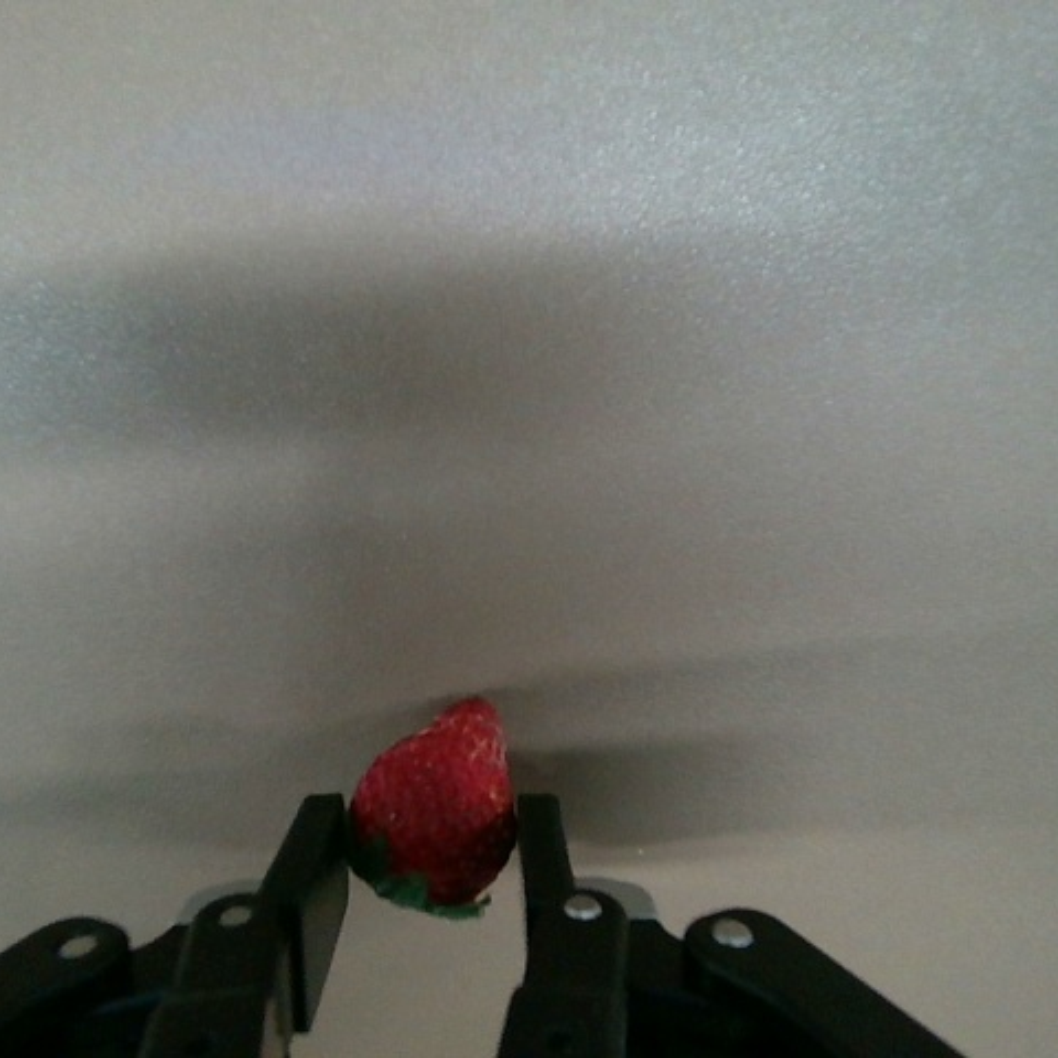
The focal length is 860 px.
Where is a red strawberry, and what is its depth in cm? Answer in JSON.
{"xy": [433, 803], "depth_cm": 14.4}
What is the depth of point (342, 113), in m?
0.130
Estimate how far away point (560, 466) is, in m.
0.144
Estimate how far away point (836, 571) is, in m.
0.147
